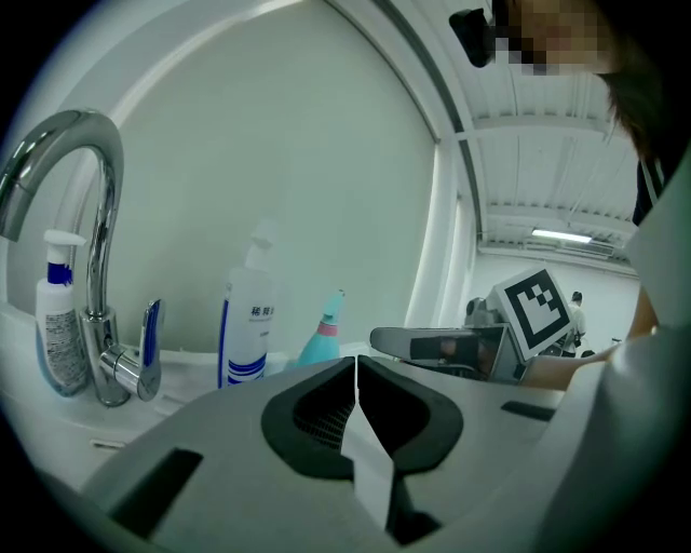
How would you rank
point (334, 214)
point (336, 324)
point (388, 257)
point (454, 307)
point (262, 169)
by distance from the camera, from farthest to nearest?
point (454, 307) > point (388, 257) > point (334, 214) > point (262, 169) > point (336, 324)

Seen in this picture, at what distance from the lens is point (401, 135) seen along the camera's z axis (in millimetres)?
793

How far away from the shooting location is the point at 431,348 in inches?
4.66

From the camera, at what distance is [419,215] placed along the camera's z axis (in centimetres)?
107.6

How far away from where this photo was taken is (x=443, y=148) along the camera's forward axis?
1233 millimetres

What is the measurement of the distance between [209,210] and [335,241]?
1.276 ft

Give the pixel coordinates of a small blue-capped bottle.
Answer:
(59, 312)

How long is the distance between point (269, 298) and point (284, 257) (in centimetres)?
30.5

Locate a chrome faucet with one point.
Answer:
[105,232]

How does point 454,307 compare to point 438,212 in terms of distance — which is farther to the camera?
point 454,307

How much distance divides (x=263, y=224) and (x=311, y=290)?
389 mm

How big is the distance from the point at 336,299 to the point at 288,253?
26.9 cm

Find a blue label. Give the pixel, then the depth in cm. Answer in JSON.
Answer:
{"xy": [246, 324], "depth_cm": 15.2}

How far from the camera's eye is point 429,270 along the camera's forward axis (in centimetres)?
114.5

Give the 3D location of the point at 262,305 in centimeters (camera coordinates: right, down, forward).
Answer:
(-9.3, 3.1, 16.3)

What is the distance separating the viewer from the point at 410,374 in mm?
76

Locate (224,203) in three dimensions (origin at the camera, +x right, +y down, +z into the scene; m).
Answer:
(-0.295, -0.172, 0.312)

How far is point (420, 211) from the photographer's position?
1079mm

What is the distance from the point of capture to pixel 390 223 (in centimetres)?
81.2

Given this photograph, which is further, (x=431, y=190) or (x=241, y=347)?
(x=431, y=190)

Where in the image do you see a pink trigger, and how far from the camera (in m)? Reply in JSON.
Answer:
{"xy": [327, 329], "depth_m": 0.240}
